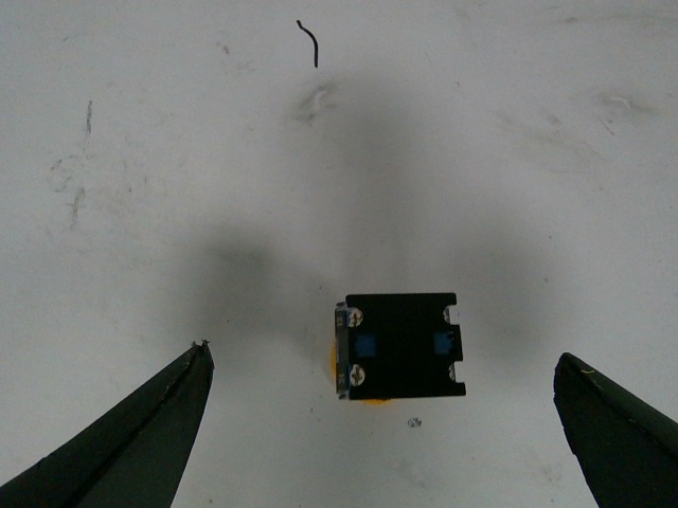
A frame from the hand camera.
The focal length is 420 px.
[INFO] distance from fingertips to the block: 1.8 centimeters
